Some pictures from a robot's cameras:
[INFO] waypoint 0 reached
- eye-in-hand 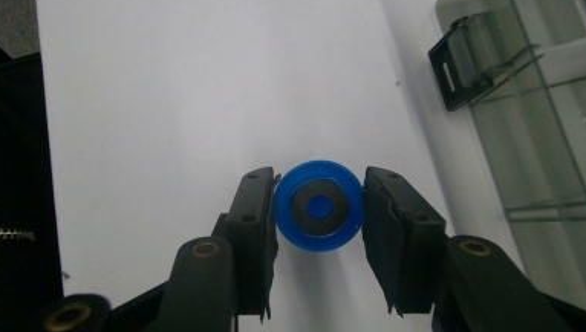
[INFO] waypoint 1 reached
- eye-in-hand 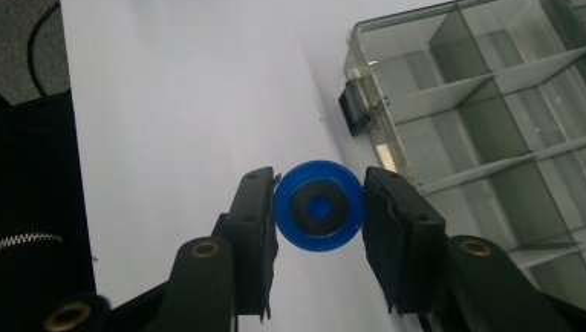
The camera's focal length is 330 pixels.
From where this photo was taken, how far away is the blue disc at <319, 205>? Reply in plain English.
Roughly 8.7 cm from the viewpoint.
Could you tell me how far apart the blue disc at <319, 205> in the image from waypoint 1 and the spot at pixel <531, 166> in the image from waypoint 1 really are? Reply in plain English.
Around 14.2 cm, point to point.
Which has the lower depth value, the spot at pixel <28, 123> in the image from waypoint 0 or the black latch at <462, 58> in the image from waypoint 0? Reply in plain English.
It's the black latch at <462, 58> in the image from waypoint 0.
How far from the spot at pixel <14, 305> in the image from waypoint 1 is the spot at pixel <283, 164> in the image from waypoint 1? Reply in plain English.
My estimate is 18.4 cm.
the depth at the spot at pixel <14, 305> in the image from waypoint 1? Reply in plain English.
19.7 cm or so.
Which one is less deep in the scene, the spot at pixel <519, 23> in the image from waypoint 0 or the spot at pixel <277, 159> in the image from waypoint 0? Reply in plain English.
The spot at pixel <519, 23> in the image from waypoint 0 is the nearer one.
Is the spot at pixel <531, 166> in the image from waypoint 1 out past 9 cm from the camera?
Yes
